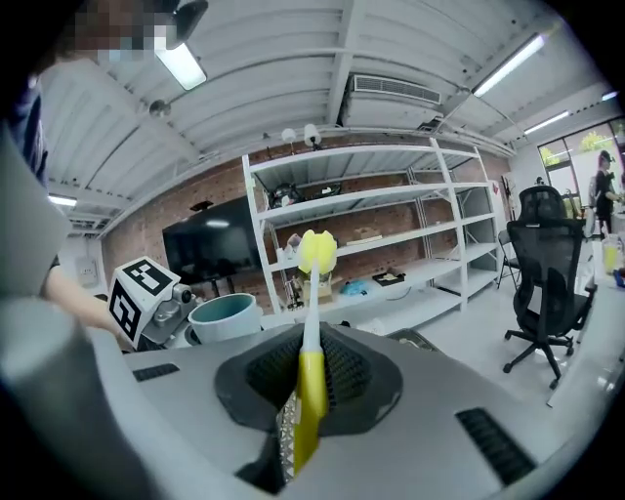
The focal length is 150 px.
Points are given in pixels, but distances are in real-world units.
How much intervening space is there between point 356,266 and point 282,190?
48.22 inches

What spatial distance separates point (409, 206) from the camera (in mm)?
1808

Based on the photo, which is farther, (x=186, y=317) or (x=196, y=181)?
(x=196, y=181)

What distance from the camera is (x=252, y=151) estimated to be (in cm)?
167.2

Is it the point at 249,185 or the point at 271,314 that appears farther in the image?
the point at 271,314

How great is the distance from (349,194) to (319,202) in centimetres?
24.2

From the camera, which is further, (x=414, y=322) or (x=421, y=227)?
(x=421, y=227)

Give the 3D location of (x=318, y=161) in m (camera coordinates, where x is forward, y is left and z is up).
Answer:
(1.241, -0.050, 0.834)

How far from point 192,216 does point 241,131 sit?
1378 millimetres

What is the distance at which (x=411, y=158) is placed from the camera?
1.378 metres

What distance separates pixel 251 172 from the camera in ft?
3.575

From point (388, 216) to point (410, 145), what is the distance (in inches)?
35.03

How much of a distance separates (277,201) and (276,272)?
2.923ft

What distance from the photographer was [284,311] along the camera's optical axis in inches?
47.20

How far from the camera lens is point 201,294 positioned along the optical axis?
5.619ft

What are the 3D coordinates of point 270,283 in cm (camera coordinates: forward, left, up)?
(113.9, 33.7, -25.3)

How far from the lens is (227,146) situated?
155.8 cm

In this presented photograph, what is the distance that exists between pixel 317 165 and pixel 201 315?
58.63 inches

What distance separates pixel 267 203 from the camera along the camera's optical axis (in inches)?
65.20

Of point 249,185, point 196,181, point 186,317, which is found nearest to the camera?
point 186,317

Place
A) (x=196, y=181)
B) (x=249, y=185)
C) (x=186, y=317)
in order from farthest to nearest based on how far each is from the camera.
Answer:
(x=196, y=181), (x=249, y=185), (x=186, y=317)

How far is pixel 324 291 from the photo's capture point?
44.15 inches

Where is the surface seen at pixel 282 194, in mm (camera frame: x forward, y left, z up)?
(1185, 258, 481)
